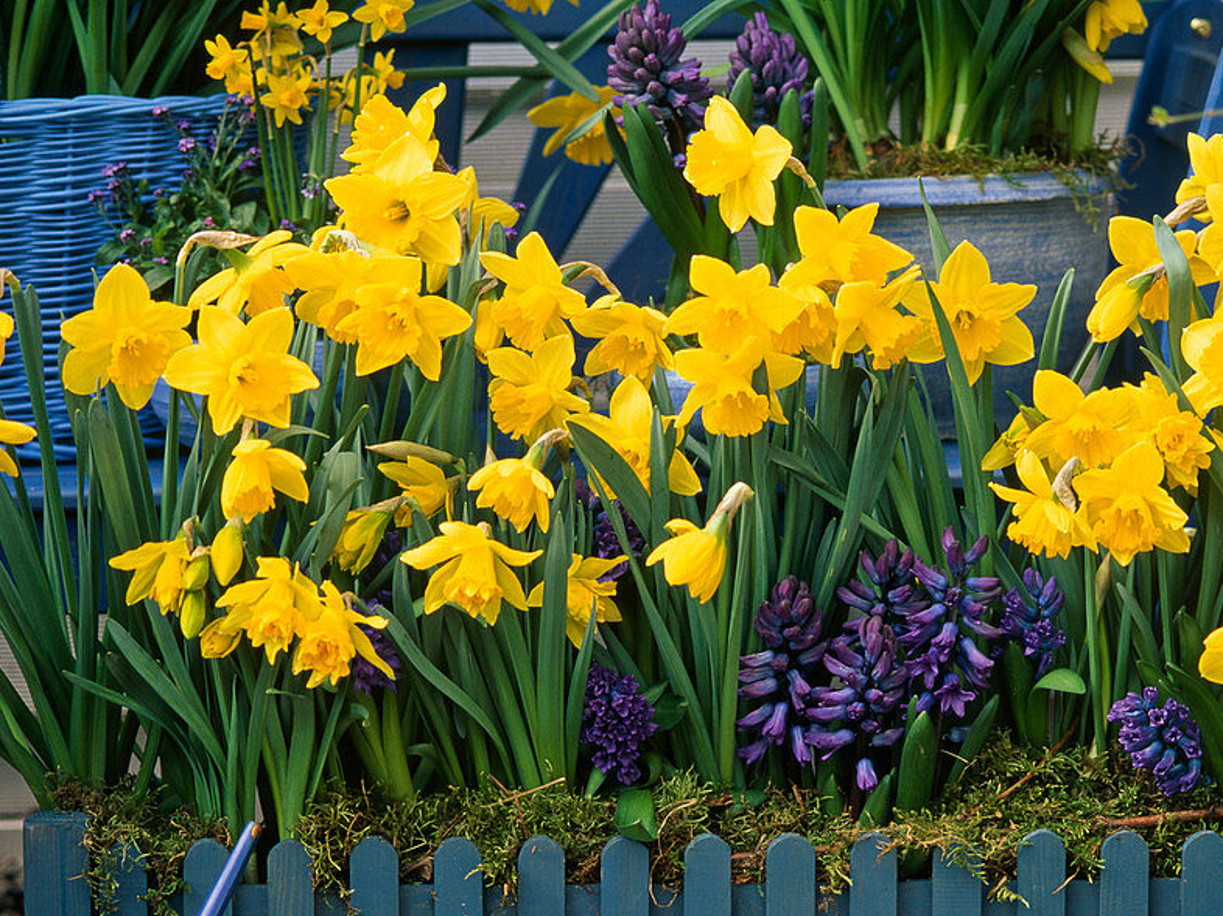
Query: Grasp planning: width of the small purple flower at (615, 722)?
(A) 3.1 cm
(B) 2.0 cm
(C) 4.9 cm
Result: C
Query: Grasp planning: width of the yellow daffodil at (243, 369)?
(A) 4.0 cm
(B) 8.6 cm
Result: B
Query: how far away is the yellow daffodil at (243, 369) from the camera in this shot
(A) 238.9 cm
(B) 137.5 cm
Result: B
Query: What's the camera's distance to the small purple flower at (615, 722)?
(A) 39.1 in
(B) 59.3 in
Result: B
